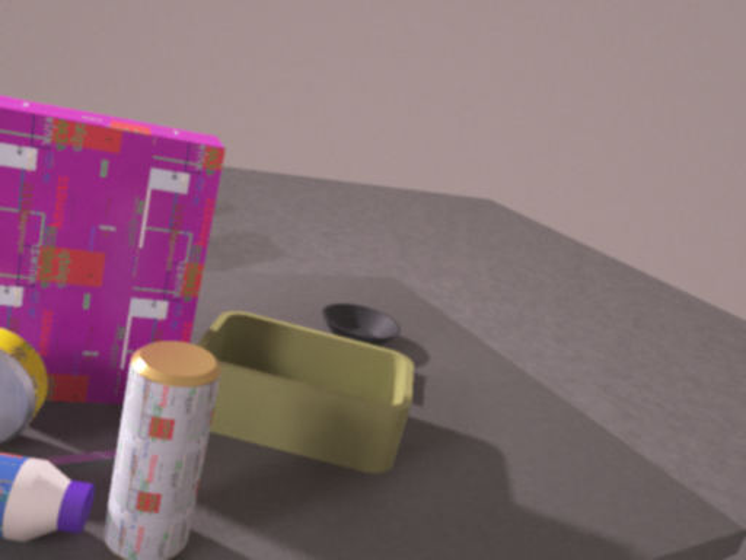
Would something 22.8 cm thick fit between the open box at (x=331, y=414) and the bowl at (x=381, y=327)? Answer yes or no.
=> no
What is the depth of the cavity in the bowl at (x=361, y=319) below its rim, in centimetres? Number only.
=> 2.3
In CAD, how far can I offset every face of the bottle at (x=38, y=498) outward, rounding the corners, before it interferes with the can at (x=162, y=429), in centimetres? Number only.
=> 1.1
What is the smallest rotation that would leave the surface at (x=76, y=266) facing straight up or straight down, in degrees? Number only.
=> 90
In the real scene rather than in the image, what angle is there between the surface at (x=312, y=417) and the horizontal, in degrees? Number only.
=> 90
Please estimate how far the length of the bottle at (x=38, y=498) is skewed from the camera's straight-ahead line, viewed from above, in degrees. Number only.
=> 82
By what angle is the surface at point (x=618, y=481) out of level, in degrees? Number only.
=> 0
